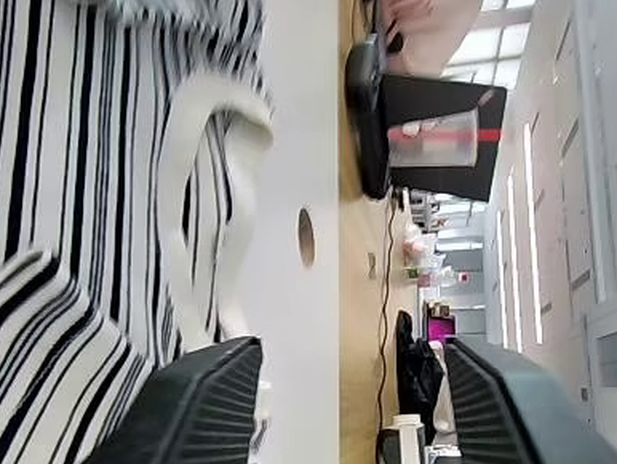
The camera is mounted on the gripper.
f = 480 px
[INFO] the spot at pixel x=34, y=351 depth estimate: 5.0in
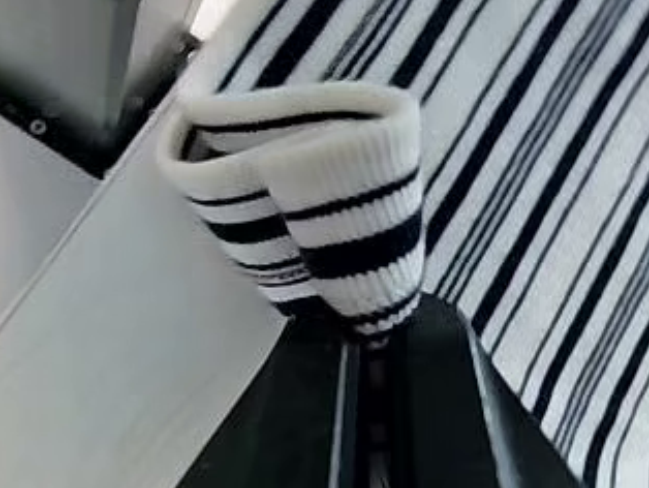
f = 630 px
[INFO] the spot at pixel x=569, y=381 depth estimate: 5.5in
